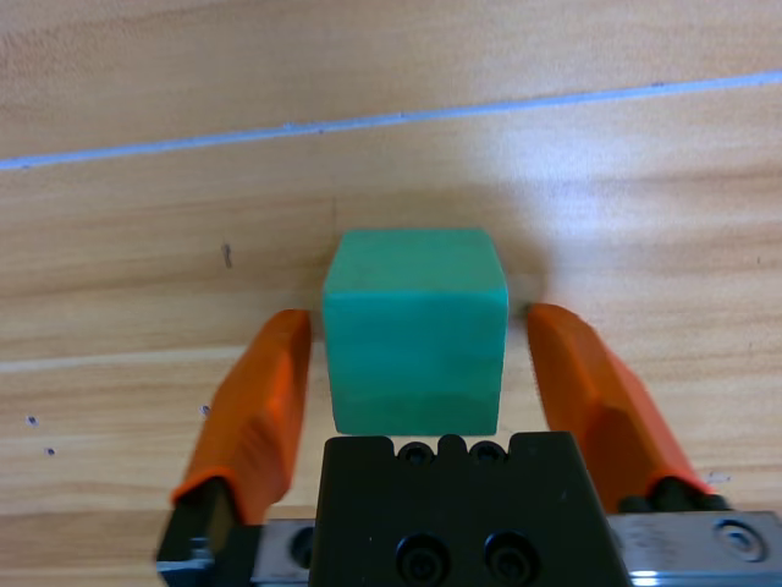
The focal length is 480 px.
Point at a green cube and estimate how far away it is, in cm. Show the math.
Location: (413, 299)
Edge pixels: (326, 332), (506, 332)
Size in pixels = 506 - 326 = 180 px
Real size ~ 3.9 cm
Distance = focal length * real size / size in pixels = 480 * 3.9 / 180 = 10.4 cm
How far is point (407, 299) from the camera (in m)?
0.103
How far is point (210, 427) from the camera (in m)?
0.098
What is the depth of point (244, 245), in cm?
14.3
